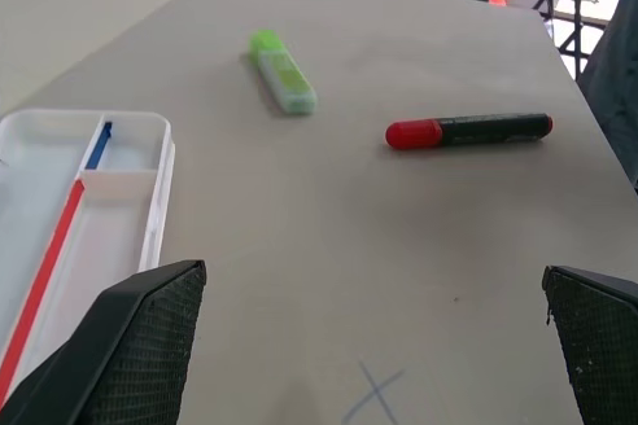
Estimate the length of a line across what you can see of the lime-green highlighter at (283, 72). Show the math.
True size ~ 2.4 cm
Edges: (267, 83), (296, 64)
Apparent size = sqrt((296 - 267)**2 + (83 - 64)**2) = 35 px
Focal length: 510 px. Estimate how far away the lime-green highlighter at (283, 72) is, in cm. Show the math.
Distance = focal length * true size / apparent size = 510 * 2.4 / 35 = 35.0 cm
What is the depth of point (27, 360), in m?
0.173
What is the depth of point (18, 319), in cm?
17.9
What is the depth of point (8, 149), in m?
0.262
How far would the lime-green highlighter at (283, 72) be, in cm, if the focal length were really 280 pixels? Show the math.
Distance = focal length * true size / apparent size = 280 * 2.4 / 35 = 19.2 cm
